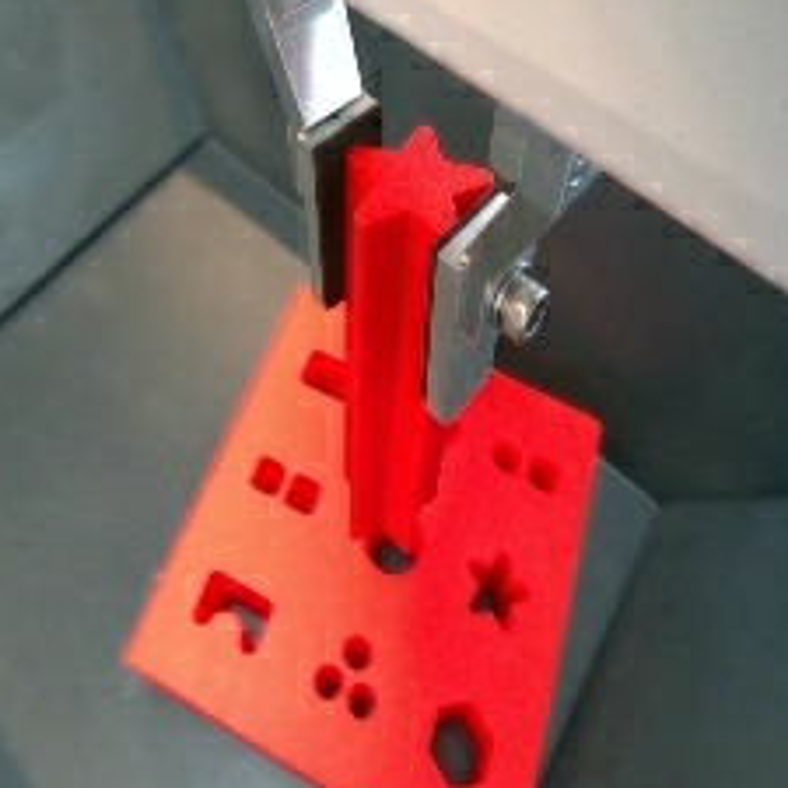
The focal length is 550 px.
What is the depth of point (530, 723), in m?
0.303
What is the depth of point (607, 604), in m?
0.379
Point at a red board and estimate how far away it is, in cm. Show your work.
Pixel: (358, 677)
Edges: (202, 494), (554, 659)
Apparent span = √((554 − 202)² + (659 − 494)²) = 389 px
Physical span ≈ 22.8 cm
Depth = focal length × physical span ÷ apparent span = 550 × 22.8 ÷ 389 = 32.2 cm
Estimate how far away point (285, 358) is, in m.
0.390
